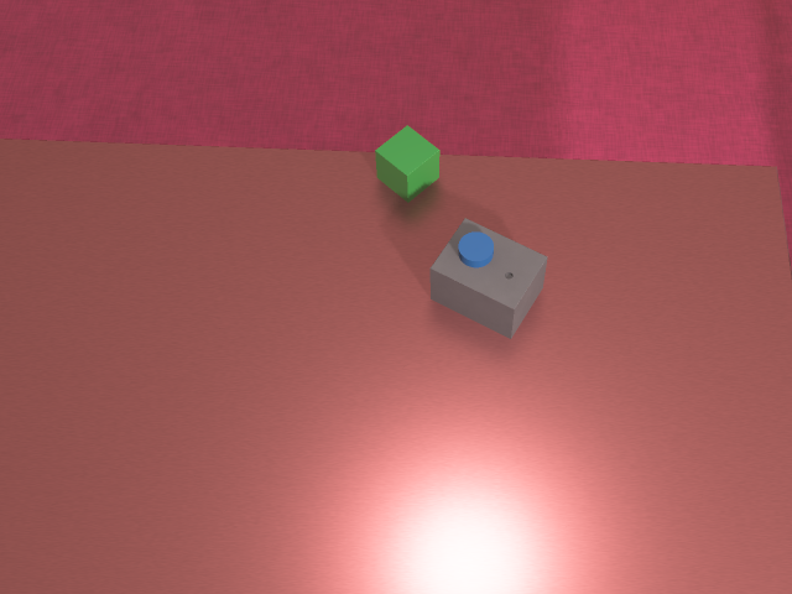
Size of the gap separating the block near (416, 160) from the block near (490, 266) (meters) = 0.084
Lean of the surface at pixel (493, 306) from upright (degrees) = 1
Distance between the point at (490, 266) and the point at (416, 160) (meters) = 0.157
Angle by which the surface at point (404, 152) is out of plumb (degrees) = 90
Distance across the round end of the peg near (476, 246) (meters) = 0.034
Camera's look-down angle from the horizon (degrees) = 59
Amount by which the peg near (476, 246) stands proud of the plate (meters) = 0.011
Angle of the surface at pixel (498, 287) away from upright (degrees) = 90
